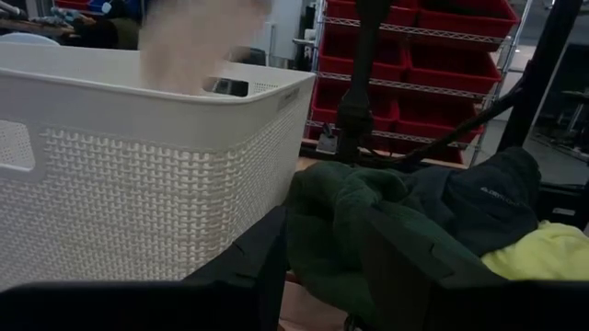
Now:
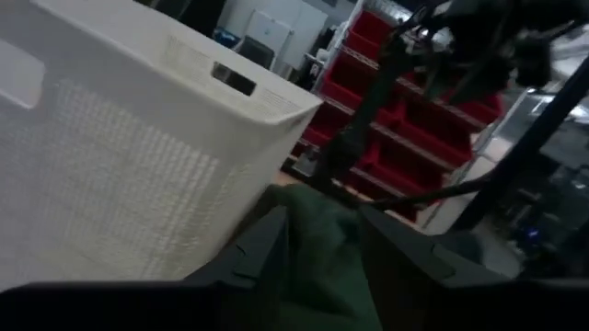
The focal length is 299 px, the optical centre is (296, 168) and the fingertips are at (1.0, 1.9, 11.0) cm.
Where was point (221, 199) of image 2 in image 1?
[231, 192]
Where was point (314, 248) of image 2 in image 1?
[346, 213]
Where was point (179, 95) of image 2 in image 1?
[149, 103]
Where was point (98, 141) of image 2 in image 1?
[97, 178]
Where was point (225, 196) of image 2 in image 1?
[234, 188]
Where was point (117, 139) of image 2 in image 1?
[111, 170]
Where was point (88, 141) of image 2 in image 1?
[89, 181]
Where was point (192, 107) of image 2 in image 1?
[165, 110]
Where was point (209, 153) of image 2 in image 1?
[198, 150]
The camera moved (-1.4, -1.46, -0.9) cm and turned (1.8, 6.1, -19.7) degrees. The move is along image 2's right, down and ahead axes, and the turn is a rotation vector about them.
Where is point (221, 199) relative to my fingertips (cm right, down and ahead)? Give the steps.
Match in image 1: (231, 192)
Lens distortion: small
With the camera's turn undone = (231, 192) rotated by (-1.8, -6.1, 19.7) degrees = (191, 173)
Shift in x = 191 − 221 = -30 px
Pixels from centre = 191 − 296 = -105 px
Depth = (focal length × move right − pixels from centre × move ahead) ÷ shift = (299 × (-1.4) − (-105) × (-0.9)) ÷ (-30) = (-418.6 − 94.5) ÷ (-30) = -513.1 ÷ (-30) = 17.1 cm
Right of the camera = (x − centre x) × depth ÷ focal length = (221 − 296) × 17.1 ÷ 299 = -4.3 cm
Down from the camera = (y − centre y) × depth ÷ focal length = (199 − 168) × 17.1 ÷ 299 = 1.8 cm
From the fingertips = (right, down, depth) − fingertips = (-4.3, 1.8, 17.1) − (1.0, 1.9, 11.0) = (-5.3, -0.1, 6.1) cm
Between the fingers? no
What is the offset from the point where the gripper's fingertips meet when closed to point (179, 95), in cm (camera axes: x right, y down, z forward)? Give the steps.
Match in image 1: (149, 103)
Lens distortion: small
With the camera's turn undone = (149, 103) rotated by (-1.8, -6.1, 19.7) degrees = (141, 56)
Shift in y = 56 − 95 = -39 px
Pixels from centre = 56 − 168 = -112 px
Depth = (focal length × move down − pixels from centre × move ahead) ÷ shift = (299 × (-1.46) − (-112) × (-0.9)) ÷ (-39) = (-436.54 − 100.8) ÷ (-39) = -537.34 ÷ (-39) = 13.8 cm
Right of the camera = (x − centre x) × depth ÷ focal length = (179 − 296) × 13.8 ÷ 299 = -5.4 cm
Down from the camera = (y − centre y) × depth ÷ focal length = (95 − 168) × 13.8 ÷ 299 = -3.4 cm
From the fingertips = (right, down, depth) − fingertips = (-5.4, -3.4, 13.8) − (1.0, 1.9, 11.0) = (-6.4, -5.3, 2.8) cm
Between the fingers? no
